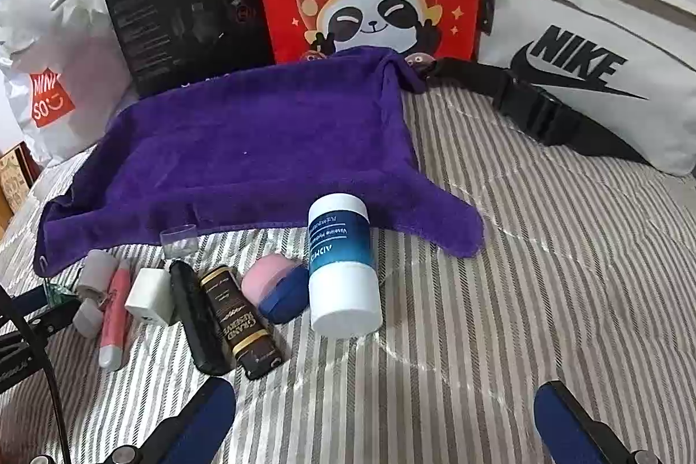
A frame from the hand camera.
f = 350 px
how long is the bottle at [344, 297] actually, not in the image
Round it. Tell me briefly.
Answer: Judging from the image, the bottle at [344, 297] is about 8 cm long.
The bottle at [344, 297] less wide than 6 cm?
Answer: Yes
What's the distance from my viewpoint to the towel at [239, 150]? Round it. Tell me briefly.
Answer: From the lens, the towel at [239, 150] is about 28 cm away.
What's the length of the vector from the white Nike bag at [621, 37] to the towel at [239, 150]? Round it. Tell me briefly.
Answer: From the white Nike bag at [621, 37] to the towel at [239, 150] it is 36 cm.
